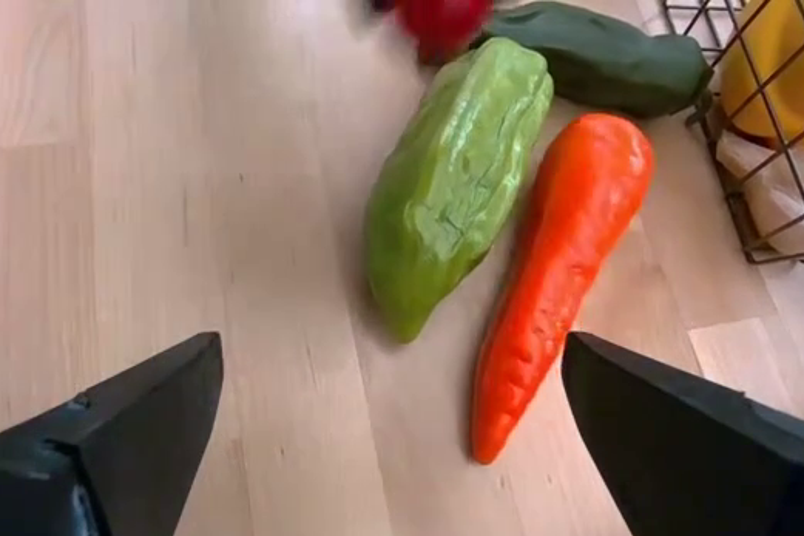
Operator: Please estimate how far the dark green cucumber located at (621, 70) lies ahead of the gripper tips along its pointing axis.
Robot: 14.2 centimeters
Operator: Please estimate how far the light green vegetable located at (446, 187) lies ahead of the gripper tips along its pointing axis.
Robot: 7.5 centimeters
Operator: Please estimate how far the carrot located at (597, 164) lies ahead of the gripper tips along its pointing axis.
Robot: 9.9 centimeters
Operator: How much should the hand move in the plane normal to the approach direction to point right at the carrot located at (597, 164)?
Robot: Right 8.7 centimeters and up 3.0 centimeters
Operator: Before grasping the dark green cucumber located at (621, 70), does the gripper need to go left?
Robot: Nope
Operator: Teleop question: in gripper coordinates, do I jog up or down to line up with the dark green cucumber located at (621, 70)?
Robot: Up
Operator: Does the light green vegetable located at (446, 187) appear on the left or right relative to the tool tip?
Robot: Right
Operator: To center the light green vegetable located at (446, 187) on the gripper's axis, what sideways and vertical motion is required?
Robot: Right 2.4 centimeters and up 2.5 centimeters
